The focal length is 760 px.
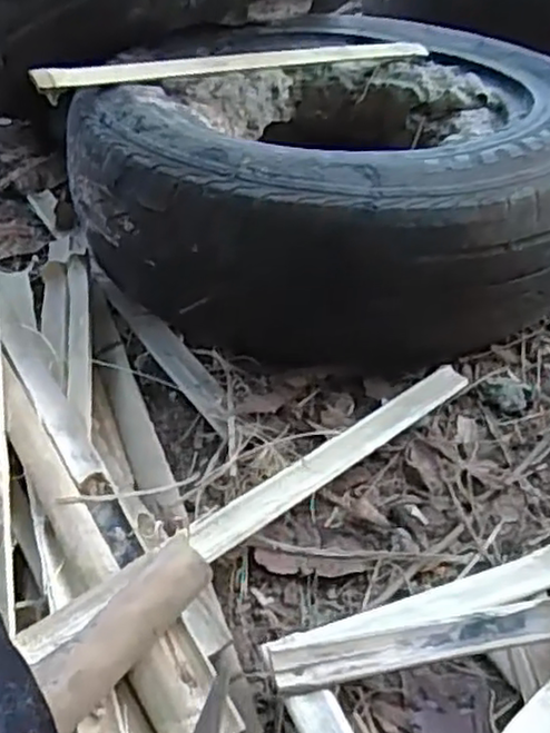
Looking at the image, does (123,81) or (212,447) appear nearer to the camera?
(212,447)

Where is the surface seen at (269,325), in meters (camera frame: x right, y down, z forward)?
(-0.005, -0.038, 0.691)

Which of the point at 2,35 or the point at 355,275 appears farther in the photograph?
the point at 2,35

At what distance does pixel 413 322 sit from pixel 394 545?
0.20 m

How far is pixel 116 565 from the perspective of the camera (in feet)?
1.72

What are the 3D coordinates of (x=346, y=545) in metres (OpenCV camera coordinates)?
(0.055, 0.137, 0.596)

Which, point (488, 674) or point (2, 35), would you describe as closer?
point (488, 674)

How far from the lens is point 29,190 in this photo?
97.6 centimetres

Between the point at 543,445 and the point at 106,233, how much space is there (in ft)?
1.46

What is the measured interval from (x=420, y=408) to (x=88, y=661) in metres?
0.35

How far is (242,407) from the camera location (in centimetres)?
67.5

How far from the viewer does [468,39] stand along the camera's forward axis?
3.186 ft

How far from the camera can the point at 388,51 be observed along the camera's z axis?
937 millimetres

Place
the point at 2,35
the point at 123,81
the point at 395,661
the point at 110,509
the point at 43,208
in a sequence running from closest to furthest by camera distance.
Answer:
1. the point at 395,661
2. the point at 110,509
3. the point at 123,81
4. the point at 2,35
5. the point at 43,208

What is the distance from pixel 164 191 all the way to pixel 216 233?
0.06 metres

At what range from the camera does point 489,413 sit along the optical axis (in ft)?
2.32

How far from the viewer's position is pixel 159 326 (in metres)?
0.76

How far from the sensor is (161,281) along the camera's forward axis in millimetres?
707

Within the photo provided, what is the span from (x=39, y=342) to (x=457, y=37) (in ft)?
2.23

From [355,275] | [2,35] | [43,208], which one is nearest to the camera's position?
[355,275]

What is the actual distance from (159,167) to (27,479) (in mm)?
282

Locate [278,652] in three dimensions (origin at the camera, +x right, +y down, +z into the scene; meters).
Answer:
(0.002, 0.177, 0.481)

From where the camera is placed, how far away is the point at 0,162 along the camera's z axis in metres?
1.06
